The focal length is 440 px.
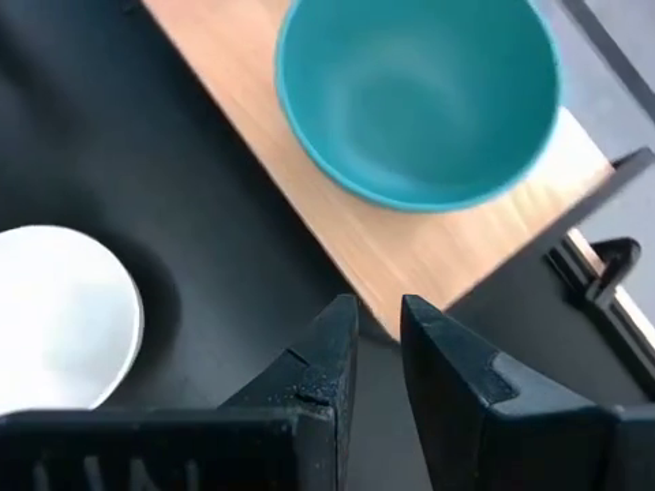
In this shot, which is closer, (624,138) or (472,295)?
(472,295)

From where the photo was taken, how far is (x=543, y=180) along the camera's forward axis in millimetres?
297

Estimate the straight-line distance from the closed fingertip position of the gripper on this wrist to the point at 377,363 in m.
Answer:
0.32

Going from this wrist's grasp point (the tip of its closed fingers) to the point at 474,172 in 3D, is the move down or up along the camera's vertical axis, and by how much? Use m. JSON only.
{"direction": "up", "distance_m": 0.060}

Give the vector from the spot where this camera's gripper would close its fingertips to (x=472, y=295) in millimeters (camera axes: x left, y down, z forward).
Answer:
(-68, 10, 142)

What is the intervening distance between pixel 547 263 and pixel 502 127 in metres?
0.25

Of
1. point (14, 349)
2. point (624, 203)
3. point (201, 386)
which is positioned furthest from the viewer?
point (624, 203)

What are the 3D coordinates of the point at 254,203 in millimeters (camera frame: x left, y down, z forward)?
(70, -40, 430)

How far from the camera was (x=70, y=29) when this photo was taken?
44.9cm

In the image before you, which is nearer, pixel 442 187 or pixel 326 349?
pixel 326 349

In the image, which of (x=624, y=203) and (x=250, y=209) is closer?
(x=250, y=209)

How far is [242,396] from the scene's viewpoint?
0.06 meters

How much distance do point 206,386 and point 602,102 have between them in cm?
155.7

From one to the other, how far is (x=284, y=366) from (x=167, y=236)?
37.8cm

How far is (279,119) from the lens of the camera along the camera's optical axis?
293mm

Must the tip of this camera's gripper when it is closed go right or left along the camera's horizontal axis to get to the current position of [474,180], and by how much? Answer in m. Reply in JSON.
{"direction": "right", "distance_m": 0.067}

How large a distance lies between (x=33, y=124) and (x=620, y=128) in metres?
1.60

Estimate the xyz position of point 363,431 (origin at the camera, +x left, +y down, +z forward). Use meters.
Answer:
(-0.033, 0.169, 0.400)

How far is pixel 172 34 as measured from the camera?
0.30 meters

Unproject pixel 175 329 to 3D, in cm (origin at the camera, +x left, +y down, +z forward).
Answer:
(13.7, 7.6, 40.6)

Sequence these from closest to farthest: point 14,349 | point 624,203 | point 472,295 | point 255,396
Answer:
point 255,396 < point 472,295 < point 14,349 < point 624,203

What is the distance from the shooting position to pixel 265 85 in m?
0.30

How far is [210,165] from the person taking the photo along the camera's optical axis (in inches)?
17.06

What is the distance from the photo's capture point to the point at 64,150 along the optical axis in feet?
1.40

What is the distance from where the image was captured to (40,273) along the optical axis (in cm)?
34.9

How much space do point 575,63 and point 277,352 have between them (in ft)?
5.00

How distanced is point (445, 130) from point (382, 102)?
0.143 feet
